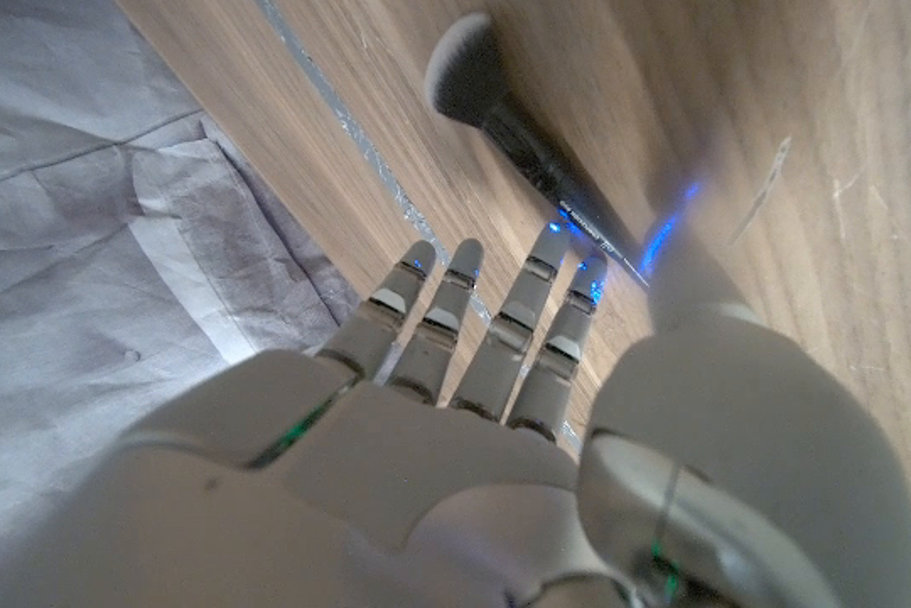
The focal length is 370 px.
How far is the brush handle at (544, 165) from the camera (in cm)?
14.8
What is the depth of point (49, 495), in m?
0.350
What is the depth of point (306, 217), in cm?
41.9
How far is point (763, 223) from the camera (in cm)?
12.3
